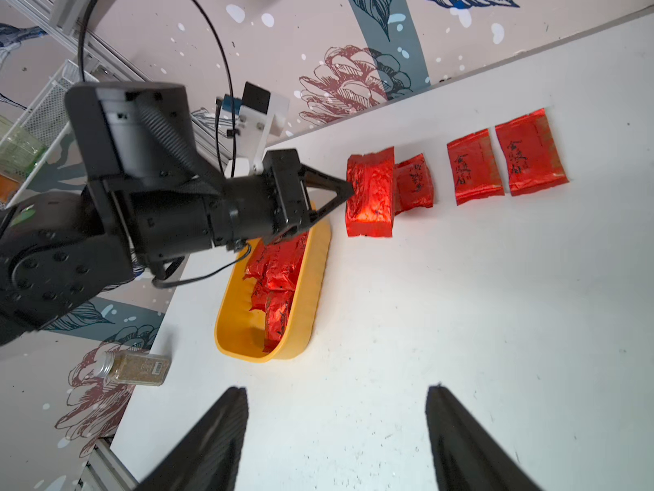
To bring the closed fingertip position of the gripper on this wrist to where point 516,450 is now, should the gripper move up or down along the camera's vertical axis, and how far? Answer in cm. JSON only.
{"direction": "down", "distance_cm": 12.1}

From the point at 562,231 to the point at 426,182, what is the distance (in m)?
0.162

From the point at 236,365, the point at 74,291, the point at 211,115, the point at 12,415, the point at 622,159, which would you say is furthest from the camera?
the point at 211,115

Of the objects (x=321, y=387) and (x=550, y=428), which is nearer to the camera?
(x=550, y=428)

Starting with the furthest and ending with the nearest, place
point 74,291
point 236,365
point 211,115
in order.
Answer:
point 211,115
point 236,365
point 74,291

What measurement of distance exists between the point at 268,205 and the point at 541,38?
49.7 centimetres

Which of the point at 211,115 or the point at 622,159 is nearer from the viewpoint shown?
the point at 622,159

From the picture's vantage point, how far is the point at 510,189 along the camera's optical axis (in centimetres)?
32.7

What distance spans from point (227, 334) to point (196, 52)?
556 mm

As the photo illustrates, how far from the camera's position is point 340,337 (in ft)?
1.266

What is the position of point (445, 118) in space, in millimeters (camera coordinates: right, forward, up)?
(190, 435, 190)

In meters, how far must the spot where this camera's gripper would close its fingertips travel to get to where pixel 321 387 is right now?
0.305

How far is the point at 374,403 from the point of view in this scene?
1.072 ft

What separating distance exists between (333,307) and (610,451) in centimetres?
29.9

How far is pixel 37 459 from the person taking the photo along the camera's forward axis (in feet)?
1.845

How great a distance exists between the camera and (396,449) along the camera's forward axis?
296 mm

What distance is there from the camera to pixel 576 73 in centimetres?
34.3

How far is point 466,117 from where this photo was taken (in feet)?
1.355

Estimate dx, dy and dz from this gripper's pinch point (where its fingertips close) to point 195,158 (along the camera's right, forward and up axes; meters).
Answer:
(-0.096, 0.103, 0.108)

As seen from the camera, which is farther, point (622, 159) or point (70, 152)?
point (70, 152)

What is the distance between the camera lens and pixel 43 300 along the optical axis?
0.566 feet

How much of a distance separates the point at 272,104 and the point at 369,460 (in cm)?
36.7

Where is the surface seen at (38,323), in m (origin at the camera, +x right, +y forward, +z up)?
(-0.180, 0.177, -0.045)

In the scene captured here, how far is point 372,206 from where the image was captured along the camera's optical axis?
0.306 m

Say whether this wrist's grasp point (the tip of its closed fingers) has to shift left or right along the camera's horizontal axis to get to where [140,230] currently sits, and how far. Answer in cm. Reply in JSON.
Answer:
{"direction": "left", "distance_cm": 13.1}

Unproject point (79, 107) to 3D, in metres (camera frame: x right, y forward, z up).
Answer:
(-0.146, 0.165, 0.076)

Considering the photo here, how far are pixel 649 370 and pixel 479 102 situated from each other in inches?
14.00
